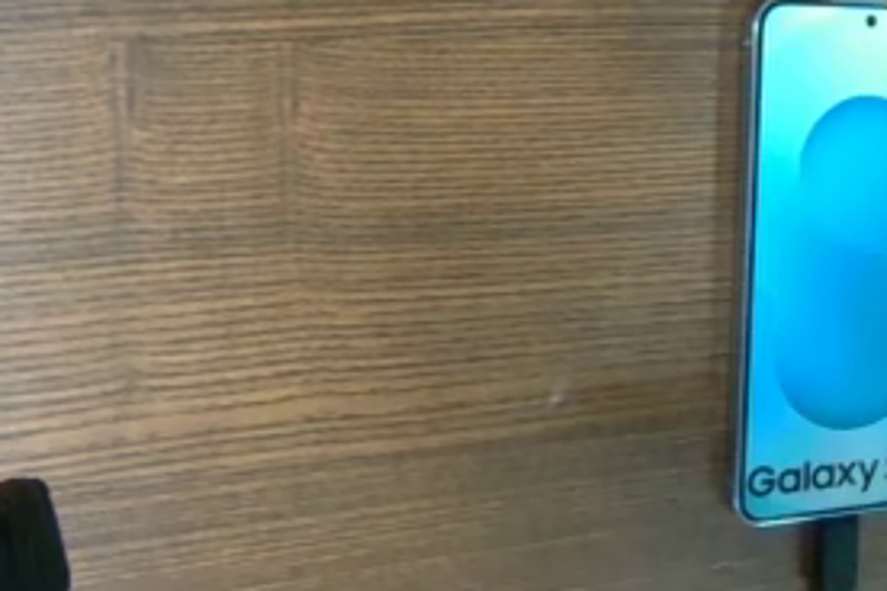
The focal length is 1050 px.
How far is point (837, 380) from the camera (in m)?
0.295
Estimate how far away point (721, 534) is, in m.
0.298
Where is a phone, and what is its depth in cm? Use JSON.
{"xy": [866, 78], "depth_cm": 28.8}
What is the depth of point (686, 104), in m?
0.282
